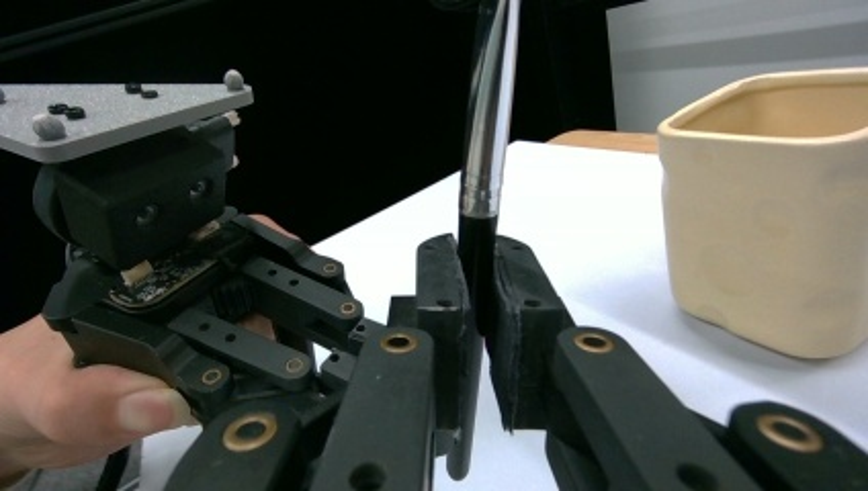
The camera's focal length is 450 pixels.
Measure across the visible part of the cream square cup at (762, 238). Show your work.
True size ≈ 13.3 cm
Edges: (762, 76), (762, 344)
Apparent size = 344 - 76 = 268 px
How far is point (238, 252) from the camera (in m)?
0.17
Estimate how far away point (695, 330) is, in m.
0.24
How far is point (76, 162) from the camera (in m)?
0.14
